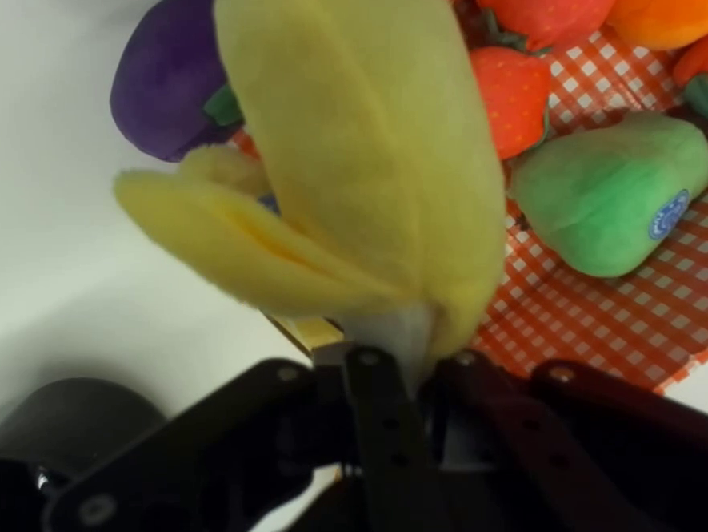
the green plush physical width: 7.5 cm
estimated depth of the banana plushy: 12.5 cm
